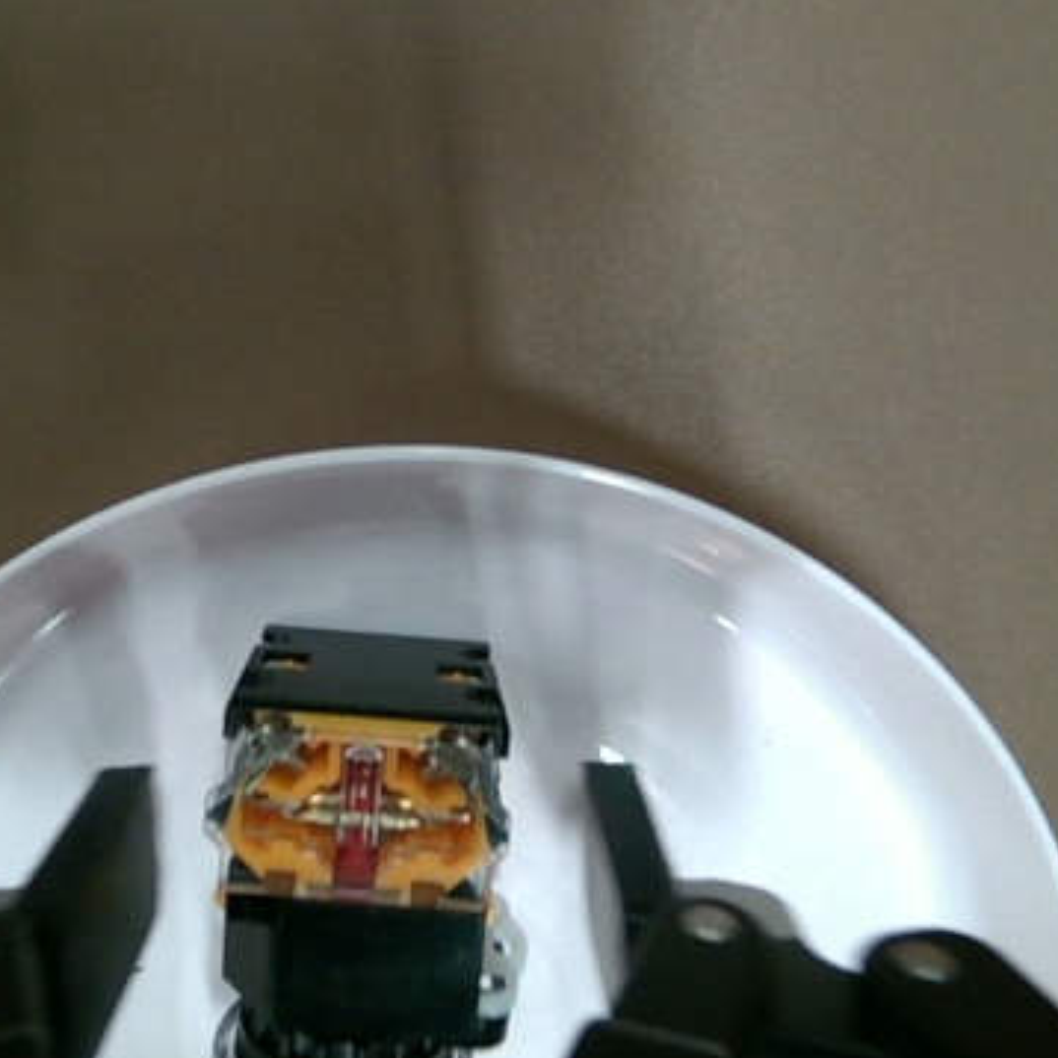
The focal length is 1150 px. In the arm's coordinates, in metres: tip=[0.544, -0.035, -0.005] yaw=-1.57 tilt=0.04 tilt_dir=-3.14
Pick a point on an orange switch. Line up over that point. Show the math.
Orange switch: at (362, 820)
Where the gripper would land: (365, 814)
Offset right in the picture: about 0.001 m
Offset up in the picture: about 0.013 m
Picture right, in the arm's axes = (cos(yaw), sin(yaw)) = (cos(-1.57), sin(-1.57)) = (0.001, -1.000)
Picture up, in the arm's axes = (-sin(yaw), cos(yaw)) = (1.000, 0.001)
Move = offset right * picture right + offset up * picture up = 0.001 * (0.001, -1.000) + 0.013 * (1.000, 0.001) = (0.013, -0.001) m
Goal = tip + move = (0.544, -0.035) + (0.013, -0.001) = (0.557, -0.036) m
Distance to move = sqrt(0.013^2 + (-0.001)^2) = 0.013 m
Already lined up (within 0.02 m)? 0.013 < 0.02, so yes
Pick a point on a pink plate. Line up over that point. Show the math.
Pink plate: at (820, 781)
Where the gripper would land: (365, 814)
Offset right in the picture: about 0.064 m
Offset up in the picture: about 0.005 m
Picture right, in the arm's axes = (cos(yaw), sin(yaw)) = (cos(-1.57), sin(-1.57)) = (0.001, -1.000)
Picture up, in the arm's axes = (-sin(yaw), cos(yaw)) = (1.000, 0.001)
Move = offset right * picture right + offset up * picture up = 0.064 * (0.001, -1.000) + 0.005 * (1.000, 0.001) = (0.005, -0.064) m
Goal = tip + move = (0.544, -0.035) + (0.005, -0.064) = (0.549, -0.099) m
Distance to move = sqrt(0.005^2 + (-0.064)^2) = 0.064 m
Already lined up (within 0.02 m)? 0.064 >= 0.02, so no
